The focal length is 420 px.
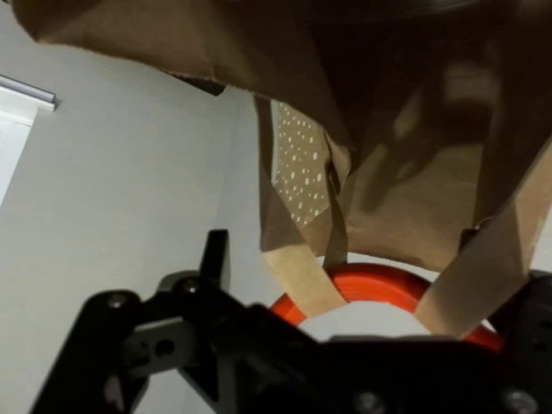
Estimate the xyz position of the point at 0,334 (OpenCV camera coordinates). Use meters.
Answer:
(-0.659, 0.305, 0.996)

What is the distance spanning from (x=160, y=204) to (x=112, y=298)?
1205 mm

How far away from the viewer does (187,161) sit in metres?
1.36

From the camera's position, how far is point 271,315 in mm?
95

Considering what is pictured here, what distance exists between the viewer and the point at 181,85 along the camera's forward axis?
142.5 cm

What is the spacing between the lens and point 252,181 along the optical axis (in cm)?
116.6

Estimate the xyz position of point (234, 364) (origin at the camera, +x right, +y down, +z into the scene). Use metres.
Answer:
(-0.009, 0.035, 0.094)

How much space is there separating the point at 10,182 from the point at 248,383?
48.47 inches

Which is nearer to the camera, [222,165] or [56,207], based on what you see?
[56,207]

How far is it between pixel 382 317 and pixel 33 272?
2.959ft

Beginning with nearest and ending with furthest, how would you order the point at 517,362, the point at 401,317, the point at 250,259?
1. the point at 517,362
2. the point at 401,317
3. the point at 250,259

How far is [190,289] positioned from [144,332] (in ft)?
0.05

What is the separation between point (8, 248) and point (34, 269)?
3.25 inches

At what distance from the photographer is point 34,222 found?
1101mm

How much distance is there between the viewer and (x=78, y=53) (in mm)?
1272

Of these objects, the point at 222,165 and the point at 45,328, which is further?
the point at 222,165

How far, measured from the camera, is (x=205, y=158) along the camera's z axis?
54.84 inches

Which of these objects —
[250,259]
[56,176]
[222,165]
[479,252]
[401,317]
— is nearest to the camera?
[479,252]

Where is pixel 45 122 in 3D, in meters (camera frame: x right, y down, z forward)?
(-0.655, -0.241, 1.185)

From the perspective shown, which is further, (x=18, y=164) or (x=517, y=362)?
(x=18, y=164)

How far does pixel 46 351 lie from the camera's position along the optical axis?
1.02 meters

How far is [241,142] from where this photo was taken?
1.35 metres

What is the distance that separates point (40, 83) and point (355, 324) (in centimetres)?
110.8
